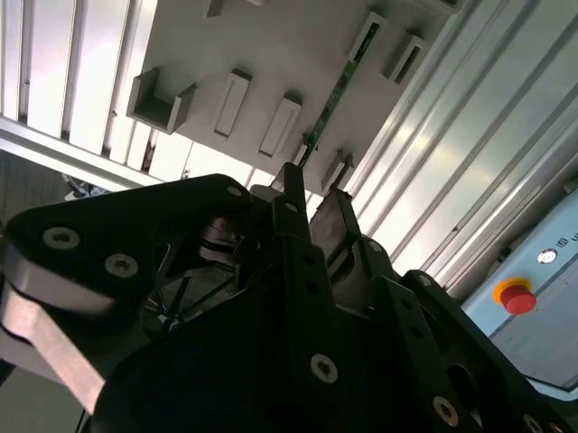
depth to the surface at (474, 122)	32 cm.
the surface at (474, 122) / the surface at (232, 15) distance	22 cm.
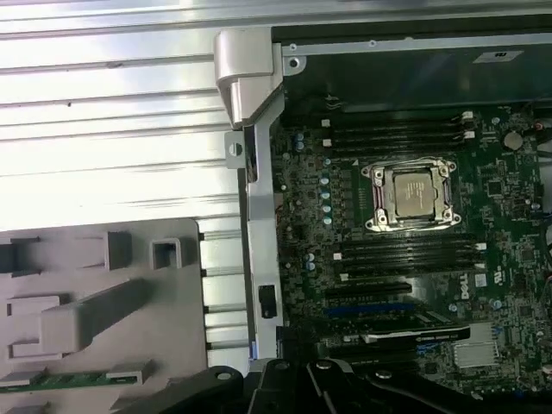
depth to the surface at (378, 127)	36 cm.
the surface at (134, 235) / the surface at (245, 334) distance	16 cm.
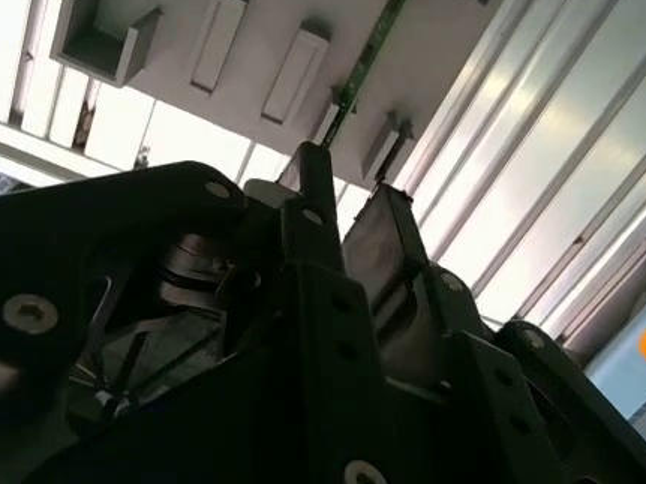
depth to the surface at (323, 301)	9 cm.
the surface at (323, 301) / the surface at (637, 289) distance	38 cm.
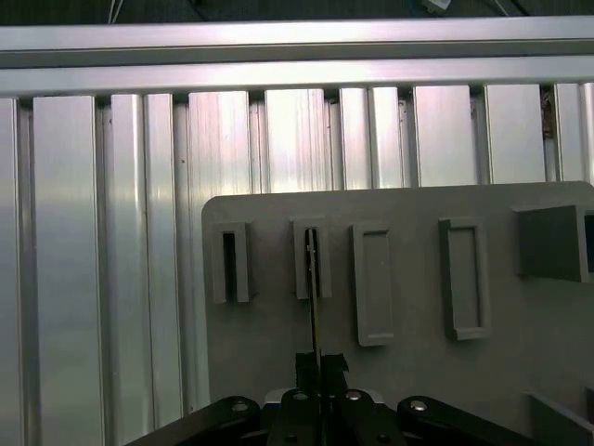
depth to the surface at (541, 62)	20 cm.
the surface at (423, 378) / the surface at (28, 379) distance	20 cm.
